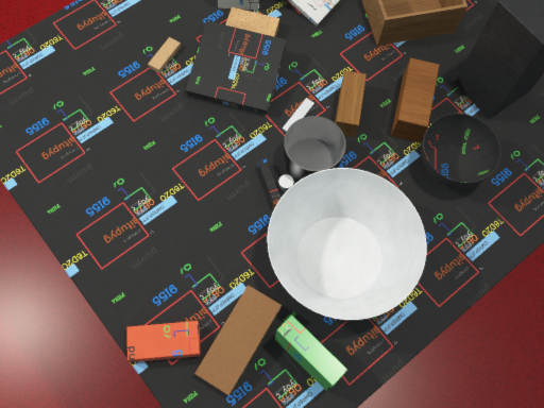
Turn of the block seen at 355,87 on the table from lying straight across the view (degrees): 80
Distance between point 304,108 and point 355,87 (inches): 3.9
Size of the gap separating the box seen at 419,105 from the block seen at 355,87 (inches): 2.5
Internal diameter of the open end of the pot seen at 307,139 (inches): 3.8
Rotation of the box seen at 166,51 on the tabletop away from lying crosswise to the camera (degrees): 60
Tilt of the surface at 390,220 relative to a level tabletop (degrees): 58
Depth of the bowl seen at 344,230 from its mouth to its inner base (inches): 3.3
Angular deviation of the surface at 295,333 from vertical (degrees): 90
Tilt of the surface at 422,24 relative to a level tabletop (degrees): 90
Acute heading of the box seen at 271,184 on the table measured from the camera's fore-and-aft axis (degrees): 24
